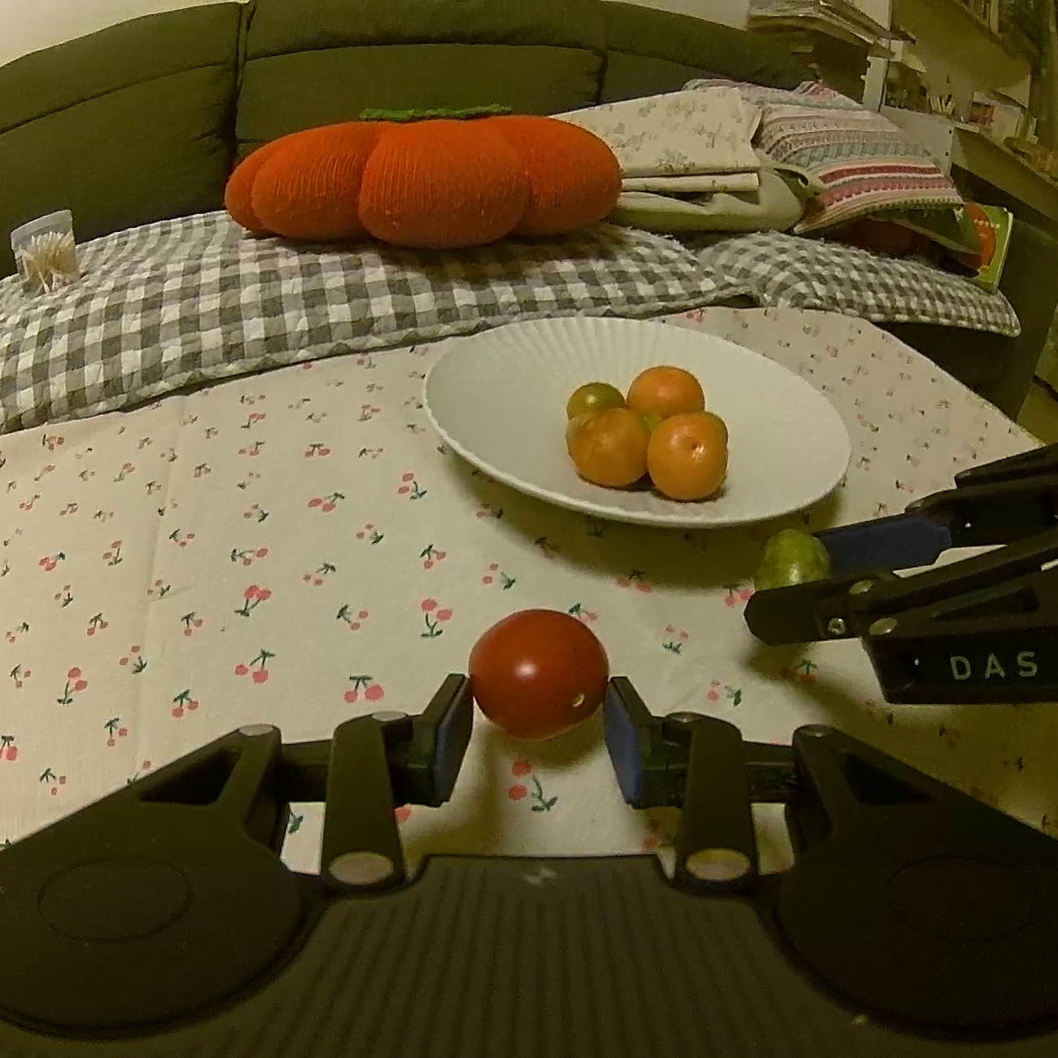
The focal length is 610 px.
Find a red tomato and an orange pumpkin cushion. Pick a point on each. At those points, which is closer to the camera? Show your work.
Red tomato: at (538, 675), depth ≈ 14.2 cm
Orange pumpkin cushion: at (425, 183), depth ≈ 36.7 cm
Compare the depths: 14.2 < 36.7
Closer: red tomato
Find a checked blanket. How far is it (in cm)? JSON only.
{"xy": [303, 285], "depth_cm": 38.2}
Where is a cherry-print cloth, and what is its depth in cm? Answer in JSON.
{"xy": [181, 529], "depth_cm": 25.5}
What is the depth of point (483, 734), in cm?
18.7
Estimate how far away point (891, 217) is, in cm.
62.8
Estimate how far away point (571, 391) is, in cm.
34.0
